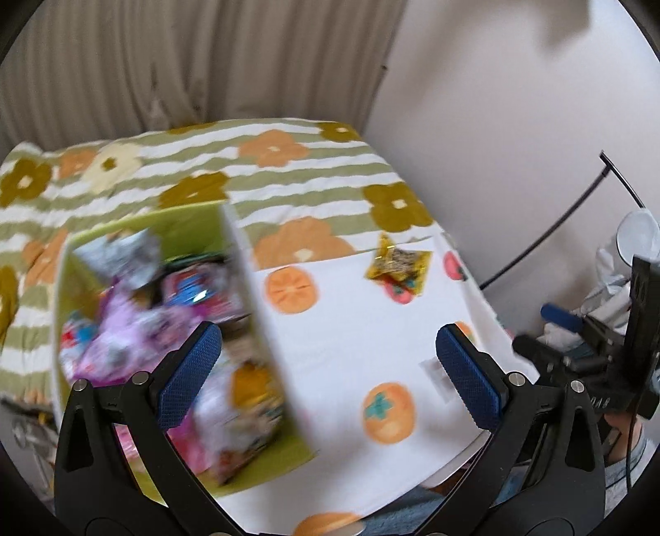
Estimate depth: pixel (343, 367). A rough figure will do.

Maybe 0.33 m.

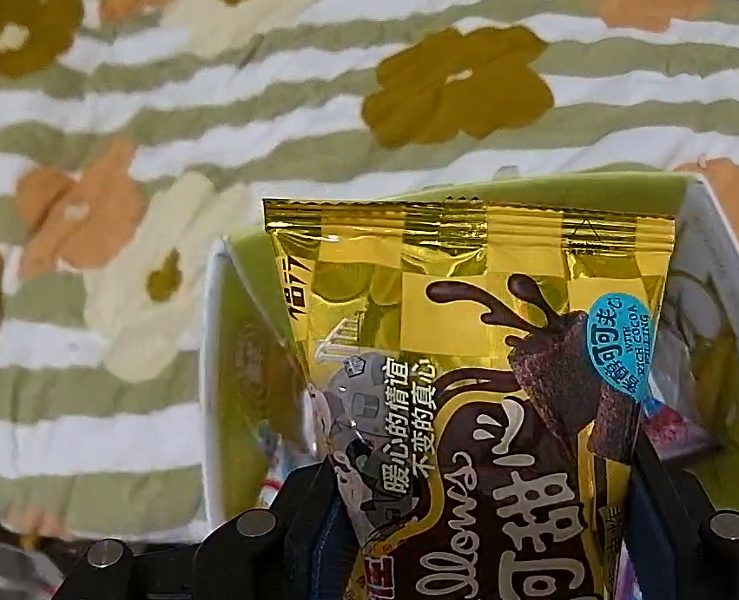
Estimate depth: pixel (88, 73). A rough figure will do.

Maybe 0.73 m.

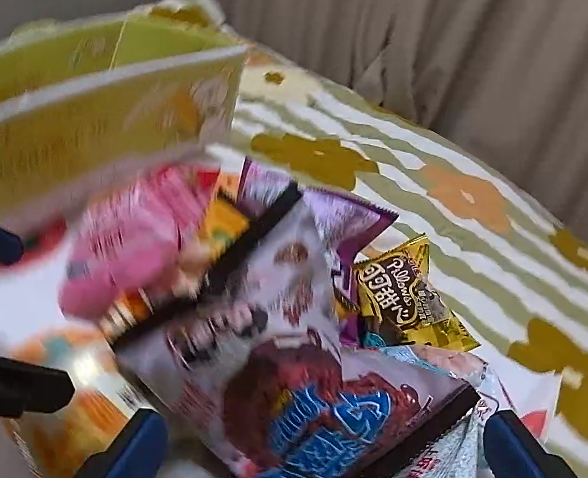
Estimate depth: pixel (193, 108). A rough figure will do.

Maybe 0.34 m.

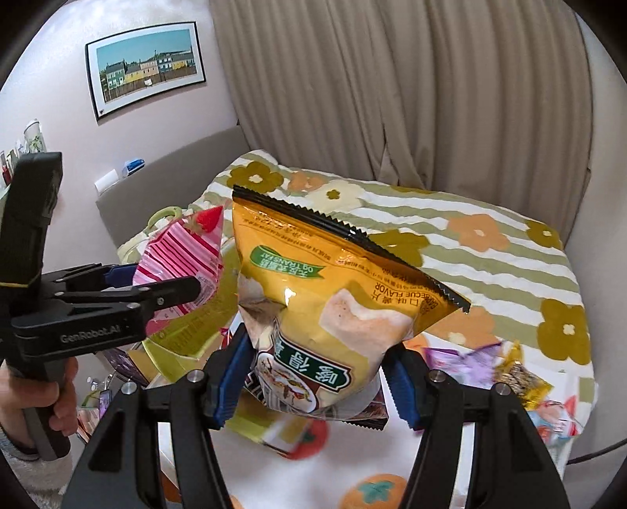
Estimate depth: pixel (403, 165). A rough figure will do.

Maybe 1.04 m.

